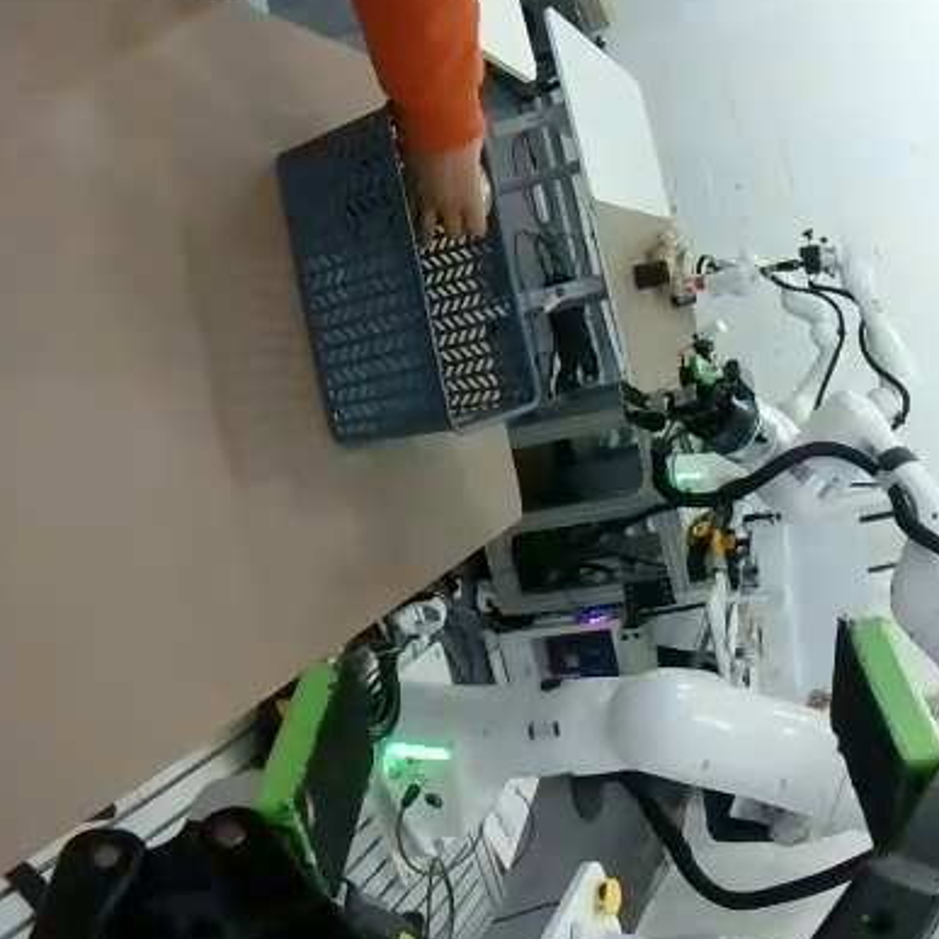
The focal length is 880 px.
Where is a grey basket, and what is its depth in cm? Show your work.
Location: (418, 333)
Opposite edges: (366, 116), (440, 430)
Size in pixels = √((440 - 366)² + (430 - 116)²) = 323 px
Actual size ≈ 27.7 cm
Depth = focal length × actual size / size in pixels = 880 × 27.7 / 323 = 75.5 cm
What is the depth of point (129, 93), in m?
0.587
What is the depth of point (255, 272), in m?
0.709
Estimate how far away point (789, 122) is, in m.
4.105
